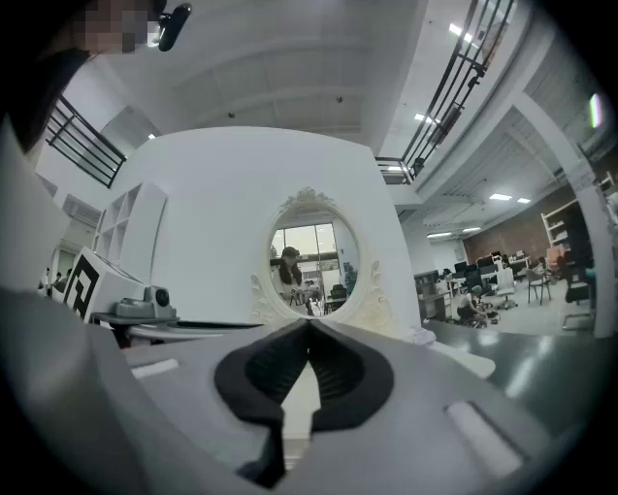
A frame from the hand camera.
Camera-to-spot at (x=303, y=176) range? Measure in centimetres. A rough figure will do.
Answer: 85 centimeters
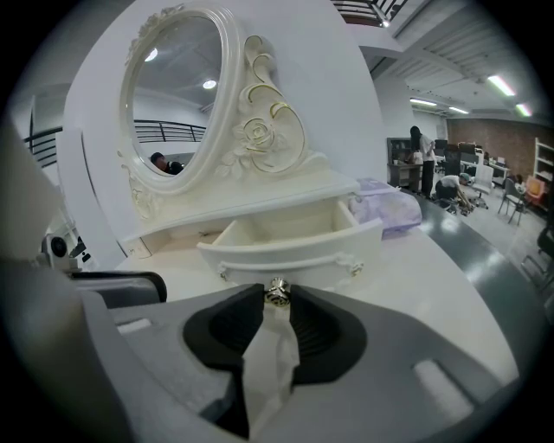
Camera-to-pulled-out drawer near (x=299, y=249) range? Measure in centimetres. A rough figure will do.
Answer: 10 centimeters
